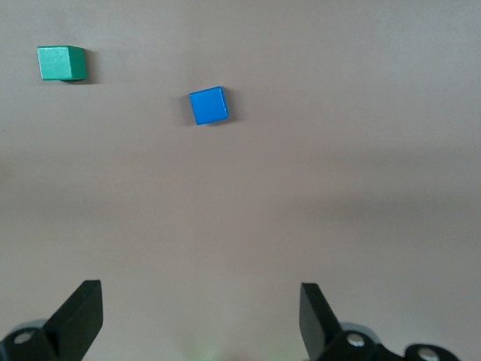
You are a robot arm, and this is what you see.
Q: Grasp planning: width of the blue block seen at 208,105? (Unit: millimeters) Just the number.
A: 53
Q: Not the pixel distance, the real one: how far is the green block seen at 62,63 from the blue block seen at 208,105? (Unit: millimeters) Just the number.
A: 228
